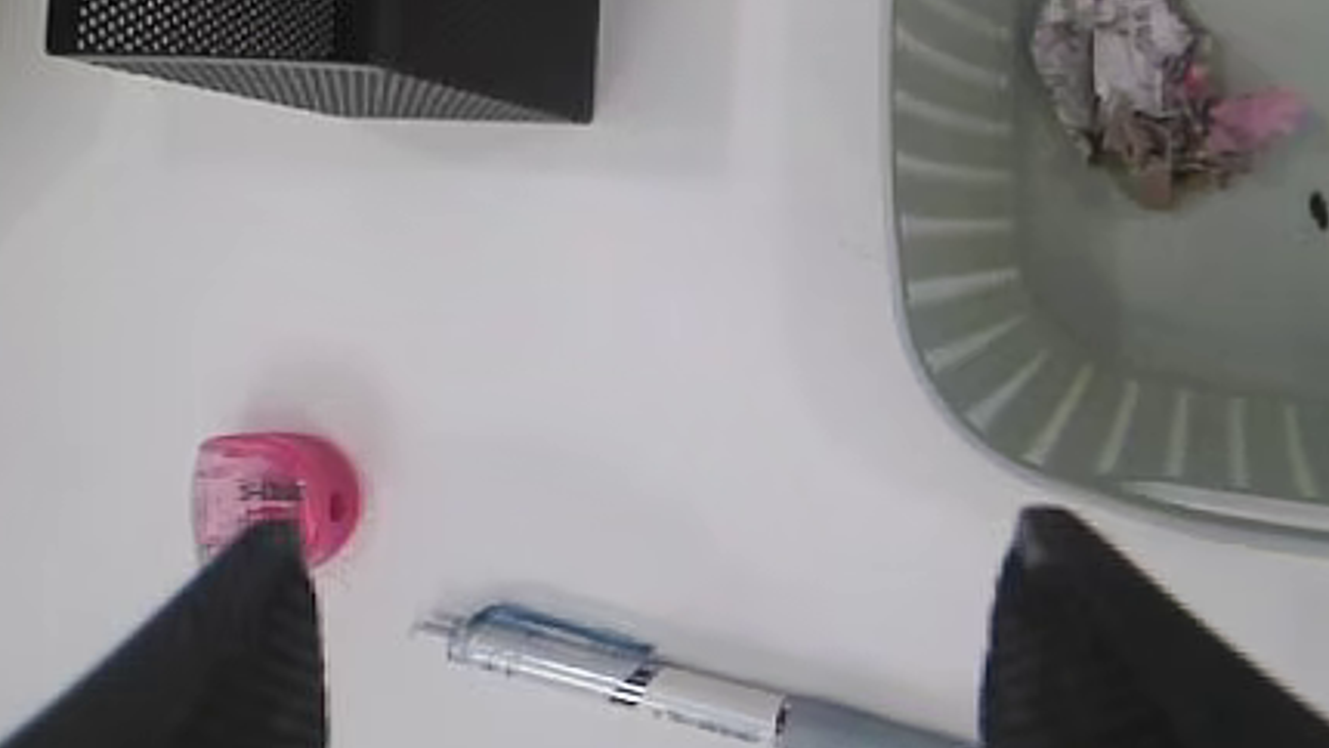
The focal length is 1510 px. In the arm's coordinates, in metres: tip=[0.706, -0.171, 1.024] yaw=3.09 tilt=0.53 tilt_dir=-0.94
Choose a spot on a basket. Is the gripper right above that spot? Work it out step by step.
Basket: pixel (962, 301)
Where the gripper would land: (918, 370)
Gap right in the picture: about 0.003 m
Gap up in the picture: about 0.009 m
Picture right, in the arm's axes = (cos(yaw), sin(yaw)) = (cos(3.09), sin(3.09)) = (-0.999, 0.052)
Picture up, in the arm's axes = (-sin(yaw), cos(yaw)) = (-0.052, -0.999)
Move = gap right * picture right + gap up * picture up = 0.003 * (-0.999, 0.052) + 0.009 * (-0.052, -0.999) = (-0.003, -0.009) m
Target = tip + move = (0.706, -0.171) + (-0.003, -0.009) = (0.703, -0.180) m
Distance to move = sqrt((-0.003)^2 + (-0.009)^2) = 0.009 m
Lined up (within 0.02 m)? 0.009 < 0.02, so yes
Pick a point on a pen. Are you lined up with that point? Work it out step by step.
Pen: pixel (715, 703)
Where the gripper would land: (918, 370)
Gap right in the picture: about -0.059 m
Gap up in the picture: about -0.088 m
Picture right, in the arm's axes = (cos(yaw), sin(yaw)) = (cos(3.09), sin(3.09)) = (-0.999, 0.052)
Picture up, in the arm's axes = (-sin(yaw), cos(yaw)) = (-0.052, -0.999)
Move = gap right * picture right + gap up * picture up = -0.059 * (-0.999, 0.052) + (-0.088) * (-0.052, -0.999) = (0.064, 0.085) m
Target = tip + move = (0.706, -0.171) + (0.064, 0.085) = (0.770, -0.086) m
Distance to move = sqrt(0.064^2 + 0.085^2) = 0.106 m
Lined up (within 0.02 m)? 0.106 >= 0.02, so no
